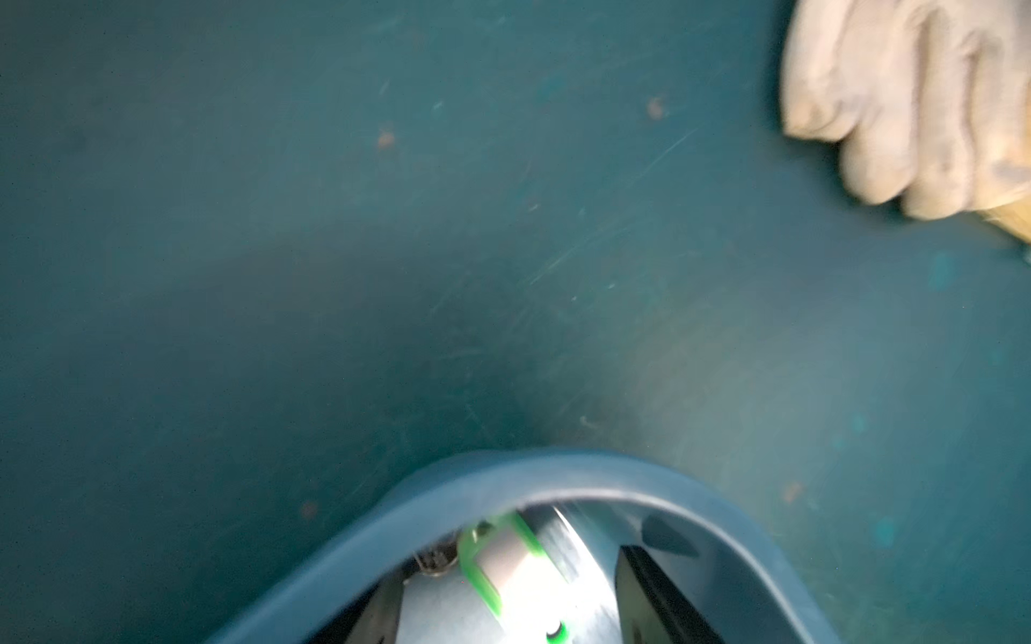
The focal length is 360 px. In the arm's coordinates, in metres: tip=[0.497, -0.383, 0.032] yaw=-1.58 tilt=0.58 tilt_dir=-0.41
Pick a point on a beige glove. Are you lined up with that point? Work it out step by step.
Beige glove: at (904, 77)
Going straight down, the gripper lands at: (499, 521)
Error right in the image ~ 0.157 m
Error up in the image ~ 0.146 m
Image right, in the arm's axes = (cos(yaw), sin(yaw)) = (cos(-1.58), sin(-1.58)) = (-0.009, -1.000)
Image up, in the arm's axes = (-sin(yaw), cos(yaw)) = (1.000, -0.009)
Move = error right * image right + error up * image up = 0.157 * (-0.009, -1.000) + 0.146 * (1.000, -0.009) = (0.145, -0.158) m
Target = tip + move = (0.497, -0.383) + (0.145, -0.158) = (0.642, -0.541) m
Distance to move = sqrt(0.145**2 + (-0.158)**2) = 0.214 m
Lined up (within 0.02 m)? 0.214 >= 0.02, so no
